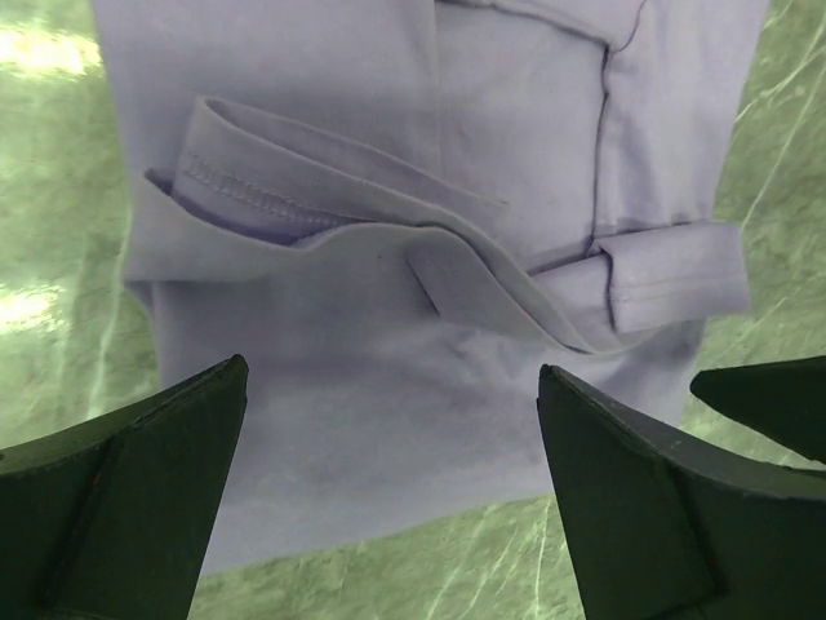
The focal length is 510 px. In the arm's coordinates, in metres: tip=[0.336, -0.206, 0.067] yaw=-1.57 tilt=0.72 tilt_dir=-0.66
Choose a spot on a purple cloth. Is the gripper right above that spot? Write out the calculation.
Purple cloth: at (408, 203)
Spot straight below the gripper: (337, 323)
Gap right in the picture: about 0.015 m
Gap up in the picture: about 0.047 m
Picture right, in the arm's axes = (cos(yaw), sin(yaw)) = (cos(-1.57), sin(-1.57)) = (0.001, -1.000)
Picture up, in the arm's axes = (-sin(yaw), cos(yaw)) = (1.000, 0.001)
Move = gap right * picture right + gap up * picture up = 0.015 * (0.001, -1.000) + 0.047 * (1.000, 0.001) = (0.047, -0.015) m
Target = tip + move = (0.336, -0.206) + (0.047, -0.015) = (0.383, -0.221) m
Length of the move = sqrt(0.047^2 + (-0.015)^2) = 0.049 m
Lined up (within 0.02 m)? 0.049 >= 0.02, so no
